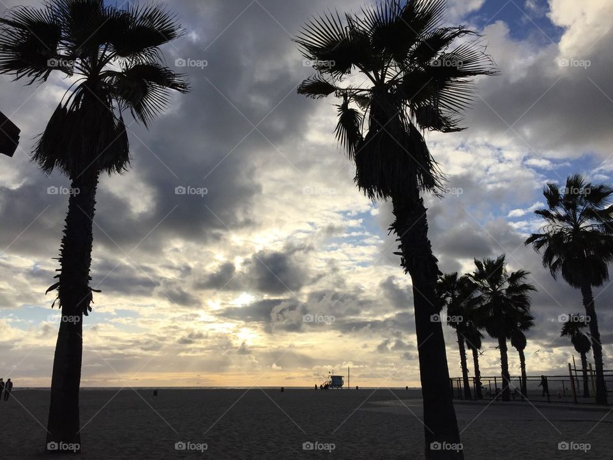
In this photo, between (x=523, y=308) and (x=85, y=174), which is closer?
(x=85, y=174)

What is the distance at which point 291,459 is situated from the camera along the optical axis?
1213 centimetres

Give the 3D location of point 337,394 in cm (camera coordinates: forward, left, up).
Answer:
(6881, -460, -2443)

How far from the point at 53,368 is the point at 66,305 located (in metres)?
1.59

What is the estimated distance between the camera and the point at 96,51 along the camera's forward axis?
12.5 meters

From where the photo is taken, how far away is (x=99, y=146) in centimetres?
1257

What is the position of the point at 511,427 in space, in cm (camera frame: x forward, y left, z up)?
(1812, -801, -771)

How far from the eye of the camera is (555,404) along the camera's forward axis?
30719 mm

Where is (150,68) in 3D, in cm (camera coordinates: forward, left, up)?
(1357, 457, 474)

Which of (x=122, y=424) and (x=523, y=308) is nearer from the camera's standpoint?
(x=122, y=424)

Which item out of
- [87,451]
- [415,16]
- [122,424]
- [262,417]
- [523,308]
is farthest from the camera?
[523,308]

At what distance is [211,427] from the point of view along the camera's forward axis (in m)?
19.3

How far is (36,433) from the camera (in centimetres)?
1617

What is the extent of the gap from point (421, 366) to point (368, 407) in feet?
82.0

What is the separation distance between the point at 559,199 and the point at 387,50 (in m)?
23.3

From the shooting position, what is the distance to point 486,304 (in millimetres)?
36906

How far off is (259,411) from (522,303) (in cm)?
2201

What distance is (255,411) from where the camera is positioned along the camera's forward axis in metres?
29.2

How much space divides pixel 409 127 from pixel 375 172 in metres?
1.46

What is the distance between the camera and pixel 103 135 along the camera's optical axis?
12648 millimetres

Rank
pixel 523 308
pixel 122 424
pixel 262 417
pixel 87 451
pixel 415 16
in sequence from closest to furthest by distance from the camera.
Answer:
pixel 415 16 < pixel 87 451 < pixel 122 424 < pixel 262 417 < pixel 523 308

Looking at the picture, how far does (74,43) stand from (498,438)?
17.5 meters

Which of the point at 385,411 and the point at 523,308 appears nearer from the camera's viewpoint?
the point at 385,411
